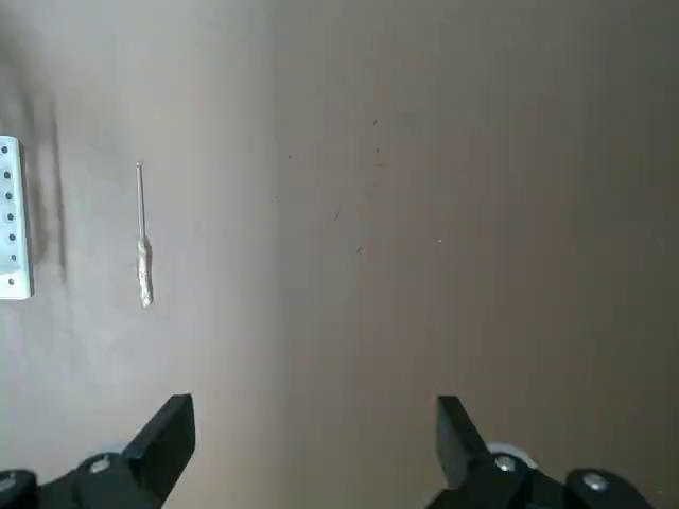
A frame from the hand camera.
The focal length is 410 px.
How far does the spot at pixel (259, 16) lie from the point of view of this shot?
about 52.7 cm
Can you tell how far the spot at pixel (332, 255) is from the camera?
about 56.6 cm
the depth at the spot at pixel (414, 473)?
about 60.7 cm
